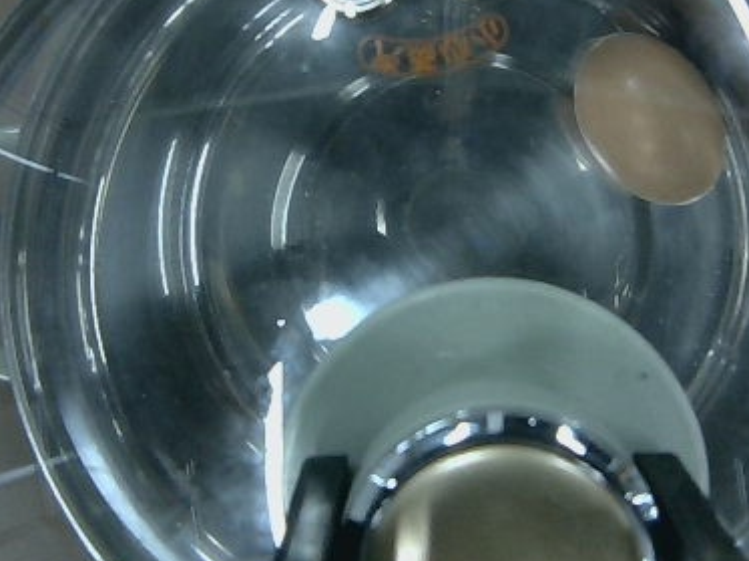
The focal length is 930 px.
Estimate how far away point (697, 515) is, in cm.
13.1
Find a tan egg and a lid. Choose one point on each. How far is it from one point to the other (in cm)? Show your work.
Tan egg: at (649, 119), depth ≈ 26.6 cm
Lid: at (404, 47), depth ≈ 26.9 cm
Gap across the image ≈ 7.3 cm
Depth gap = 26.9 - 26.6 = 0.3 cm
Distance = sqrt(gap across the image^2 + depth gap^2) = sqrt(7.3^2 + 0.3^2) = 7.3 cm
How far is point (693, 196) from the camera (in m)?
0.269
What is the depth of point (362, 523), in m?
0.137
